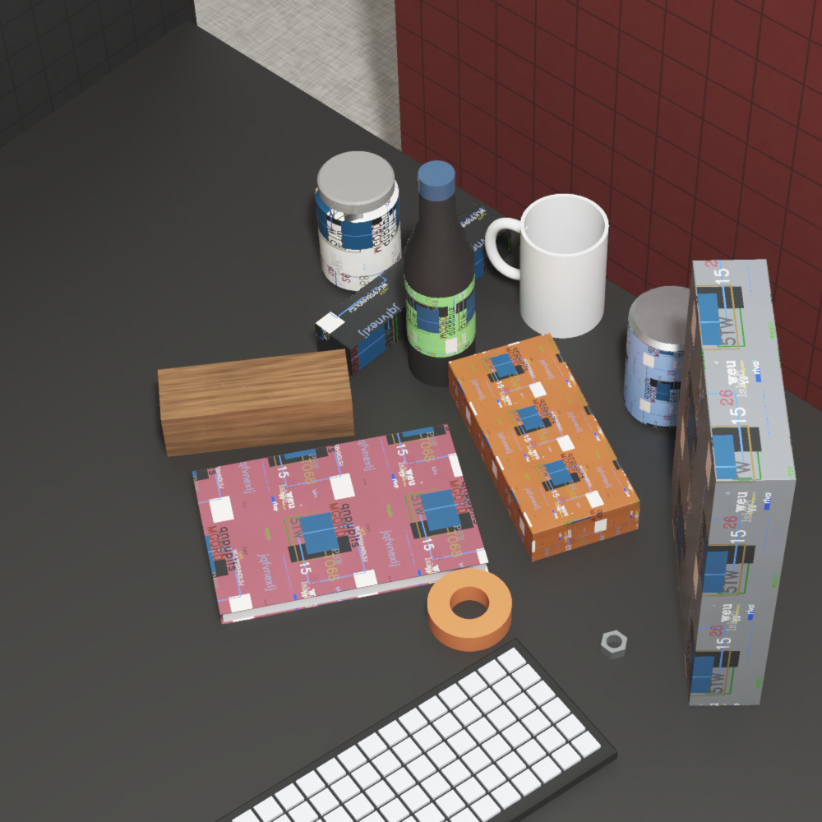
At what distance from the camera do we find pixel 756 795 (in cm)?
170.4

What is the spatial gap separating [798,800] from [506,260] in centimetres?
60.6

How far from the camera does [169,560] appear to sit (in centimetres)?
186.3

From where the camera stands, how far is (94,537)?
188.0 cm

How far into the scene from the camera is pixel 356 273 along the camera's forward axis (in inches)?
79.77

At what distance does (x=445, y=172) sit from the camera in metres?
1.818

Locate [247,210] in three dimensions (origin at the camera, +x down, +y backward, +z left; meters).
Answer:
(-0.189, -2.123, 0.154)

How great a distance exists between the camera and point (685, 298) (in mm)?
1885

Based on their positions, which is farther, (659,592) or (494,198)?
(494,198)

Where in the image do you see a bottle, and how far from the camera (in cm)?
(438, 280), 187.0 cm

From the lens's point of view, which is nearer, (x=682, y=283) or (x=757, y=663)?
(x=757, y=663)

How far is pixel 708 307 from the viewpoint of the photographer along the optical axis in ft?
5.381

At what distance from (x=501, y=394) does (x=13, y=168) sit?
1.871 feet

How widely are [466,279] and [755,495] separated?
421 millimetres

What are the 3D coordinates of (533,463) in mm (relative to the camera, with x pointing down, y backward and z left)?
(43, -1866, -102)

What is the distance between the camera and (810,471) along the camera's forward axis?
6.241 ft

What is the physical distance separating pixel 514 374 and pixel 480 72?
735 mm

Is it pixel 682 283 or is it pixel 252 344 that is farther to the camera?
pixel 682 283
